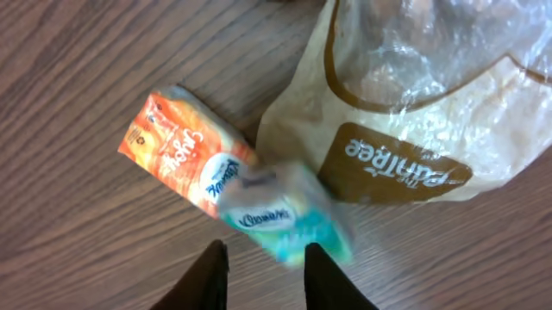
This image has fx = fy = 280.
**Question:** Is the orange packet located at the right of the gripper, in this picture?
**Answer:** No

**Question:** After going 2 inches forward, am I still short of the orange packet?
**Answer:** Yes

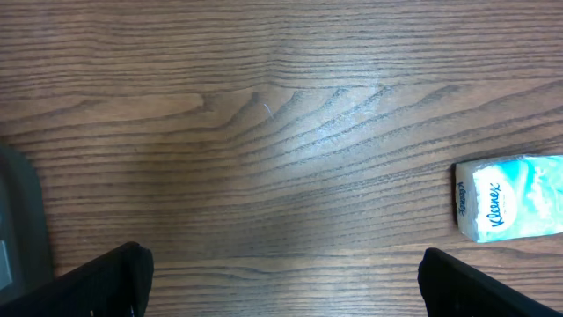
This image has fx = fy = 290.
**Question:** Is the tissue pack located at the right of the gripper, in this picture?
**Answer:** Yes

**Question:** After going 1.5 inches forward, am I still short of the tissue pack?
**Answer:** Yes

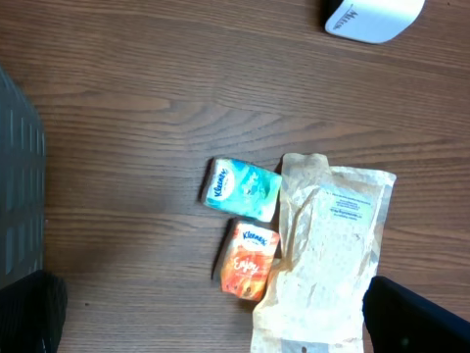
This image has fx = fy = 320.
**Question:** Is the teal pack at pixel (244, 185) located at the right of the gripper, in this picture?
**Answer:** Yes

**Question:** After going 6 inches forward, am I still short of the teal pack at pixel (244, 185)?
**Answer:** Yes

